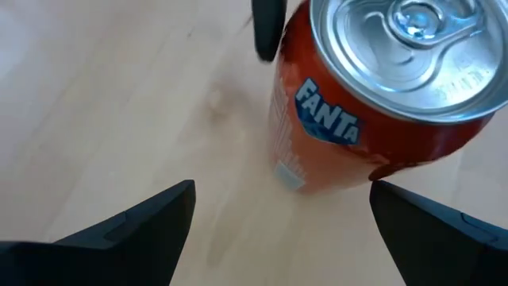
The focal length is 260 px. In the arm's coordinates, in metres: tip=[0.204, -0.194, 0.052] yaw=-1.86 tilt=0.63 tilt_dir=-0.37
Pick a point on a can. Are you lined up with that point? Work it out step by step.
Can: at (358, 103)
Spot straight below the gripper: (265, 200)
Error right in the image: about 0.014 m
Error up in the image: about 0.018 m
Image right, in the arm's axes = (cos(yaw), sin(yaw)) = (cos(-1.86), sin(-1.86)) = (-0.285, -0.958)
Image up, in the arm's axes = (-sin(yaw), cos(yaw)) = (0.958, -0.285)
Move = error right * image right + error up * image up = 0.014 * (-0.285, -0.958) + 0.018 * (0.958, -0.285) = (0.013, -0.019) m
Goal = tip + move = (0.204, -0.194) + (0.013, -0.019) = (0.217, -0.213) m
Distance to move = sqrt(0.013^2 + (-0.019)^2) = 0.023 m
Lined up (within 0.02 m)? 0.023 >= 0.02, so no
